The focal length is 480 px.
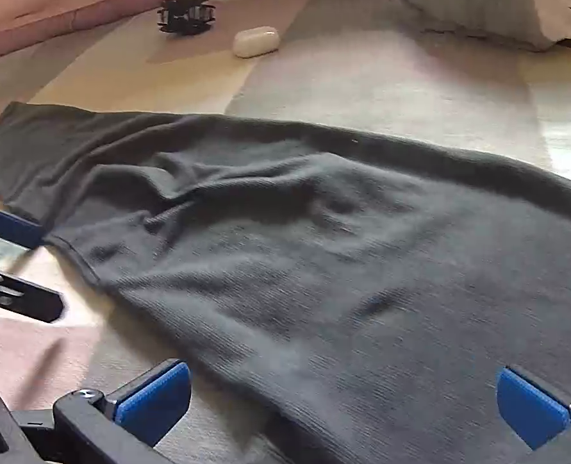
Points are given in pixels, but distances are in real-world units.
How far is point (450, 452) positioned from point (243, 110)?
1.001 ft

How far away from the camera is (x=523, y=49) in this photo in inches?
14.90

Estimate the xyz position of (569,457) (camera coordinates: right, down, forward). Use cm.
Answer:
(4.4, 3.5, 5.9)

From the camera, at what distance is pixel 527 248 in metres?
0.209

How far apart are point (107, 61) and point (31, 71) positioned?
0.705 ft

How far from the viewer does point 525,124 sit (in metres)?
0.293

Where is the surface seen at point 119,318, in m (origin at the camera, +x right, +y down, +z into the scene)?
(-0.090, 0.045, 0.244)

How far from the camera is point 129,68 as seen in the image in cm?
55.0

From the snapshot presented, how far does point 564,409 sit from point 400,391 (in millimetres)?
94

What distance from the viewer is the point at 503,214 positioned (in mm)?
229

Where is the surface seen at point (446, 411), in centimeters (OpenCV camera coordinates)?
(5.9, 6.7, 16.2)

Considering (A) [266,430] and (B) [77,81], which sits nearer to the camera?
(A) [266,430]

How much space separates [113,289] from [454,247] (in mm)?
180

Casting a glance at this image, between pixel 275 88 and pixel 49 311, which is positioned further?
pixel 275 88

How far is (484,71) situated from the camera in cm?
35.8

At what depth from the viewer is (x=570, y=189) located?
0.223 metres

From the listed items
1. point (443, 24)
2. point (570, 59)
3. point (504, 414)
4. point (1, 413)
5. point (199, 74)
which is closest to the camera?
point (1, 413)

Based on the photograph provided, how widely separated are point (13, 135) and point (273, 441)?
1.559 feet

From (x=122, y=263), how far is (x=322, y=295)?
4.76 inches

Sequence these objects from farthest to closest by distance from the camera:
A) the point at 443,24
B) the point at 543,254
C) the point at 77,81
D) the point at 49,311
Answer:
the point at 77,81
the point at 443,24
the point at 49,311
the point at 543,254

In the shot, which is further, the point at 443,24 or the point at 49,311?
the point at 443,24

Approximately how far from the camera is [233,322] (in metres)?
0.216

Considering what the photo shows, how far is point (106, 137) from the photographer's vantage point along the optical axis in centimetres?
40.3
